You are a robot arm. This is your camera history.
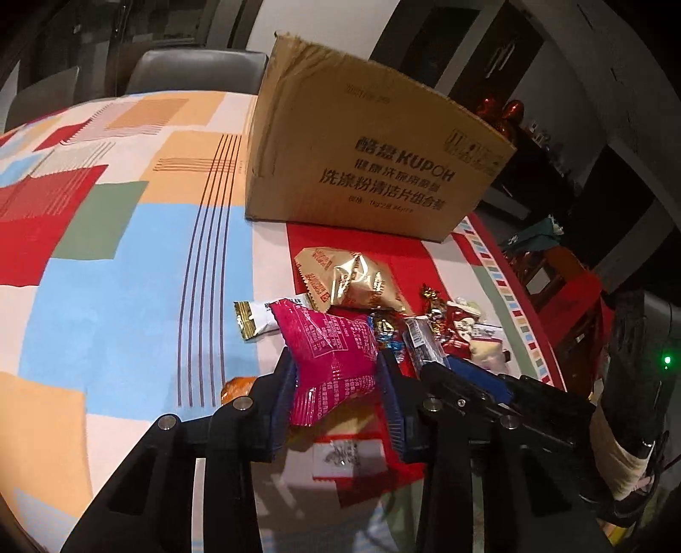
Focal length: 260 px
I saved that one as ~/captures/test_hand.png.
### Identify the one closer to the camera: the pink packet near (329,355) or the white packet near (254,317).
the pink packet

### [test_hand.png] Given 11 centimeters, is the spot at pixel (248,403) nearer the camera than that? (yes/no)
yes

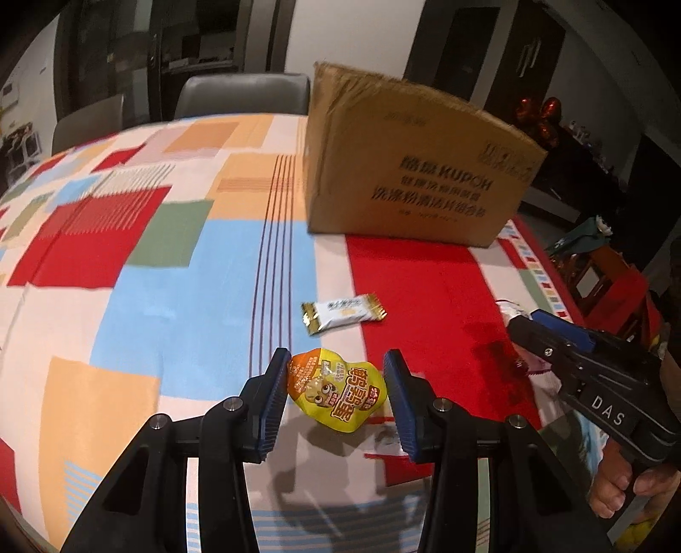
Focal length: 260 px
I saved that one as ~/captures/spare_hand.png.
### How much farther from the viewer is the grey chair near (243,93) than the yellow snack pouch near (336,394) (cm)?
roughly 40.5 centimeters

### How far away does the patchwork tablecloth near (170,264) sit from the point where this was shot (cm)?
roughly 19.9 centimeters

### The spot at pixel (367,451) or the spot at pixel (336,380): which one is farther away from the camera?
the spot at pixel (367,451)

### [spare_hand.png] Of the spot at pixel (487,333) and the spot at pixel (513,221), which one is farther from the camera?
the spot at pixel (513,221)

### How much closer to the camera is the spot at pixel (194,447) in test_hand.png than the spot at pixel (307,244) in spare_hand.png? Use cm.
18.1 centimeters

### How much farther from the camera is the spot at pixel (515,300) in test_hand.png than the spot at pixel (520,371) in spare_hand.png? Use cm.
11.6 centimeters

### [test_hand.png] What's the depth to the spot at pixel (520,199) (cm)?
roughly 263.0 centimeters

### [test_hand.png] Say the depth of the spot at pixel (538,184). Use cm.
roughly 250.3 centimeters

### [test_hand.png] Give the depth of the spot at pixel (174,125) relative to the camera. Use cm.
roughly 27.6 centimeters

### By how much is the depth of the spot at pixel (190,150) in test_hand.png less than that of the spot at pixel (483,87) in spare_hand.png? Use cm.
137.7 centimeters

